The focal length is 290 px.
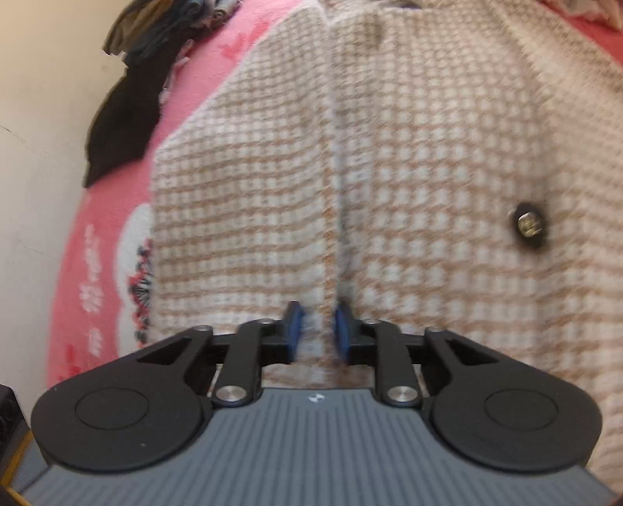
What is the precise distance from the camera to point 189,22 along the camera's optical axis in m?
0.376

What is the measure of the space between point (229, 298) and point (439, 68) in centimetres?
22.3

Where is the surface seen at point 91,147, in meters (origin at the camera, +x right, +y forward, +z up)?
(-0.409, 0.396, 0.174)

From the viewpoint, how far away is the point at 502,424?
0.041m

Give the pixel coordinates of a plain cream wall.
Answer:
(34, 136)

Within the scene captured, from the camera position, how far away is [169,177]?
0.200 metres

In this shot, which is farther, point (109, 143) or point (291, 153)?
point (109, 143)

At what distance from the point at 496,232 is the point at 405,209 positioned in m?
0.053

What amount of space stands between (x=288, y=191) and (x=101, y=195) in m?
0.388

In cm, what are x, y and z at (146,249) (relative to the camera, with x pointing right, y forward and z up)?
(-19.3, 29.5, -0.8)

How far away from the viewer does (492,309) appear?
0.124 meters

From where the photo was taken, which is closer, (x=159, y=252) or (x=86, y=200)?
(x=159, y=252)

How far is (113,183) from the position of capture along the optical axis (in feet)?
1.217

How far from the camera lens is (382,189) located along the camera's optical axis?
0.161 m

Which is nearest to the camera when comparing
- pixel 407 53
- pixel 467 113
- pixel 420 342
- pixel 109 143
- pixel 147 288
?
pixel 420 342

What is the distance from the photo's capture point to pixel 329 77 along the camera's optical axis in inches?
7.86

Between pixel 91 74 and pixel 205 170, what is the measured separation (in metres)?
1.351

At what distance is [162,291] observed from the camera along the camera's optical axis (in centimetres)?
19.5
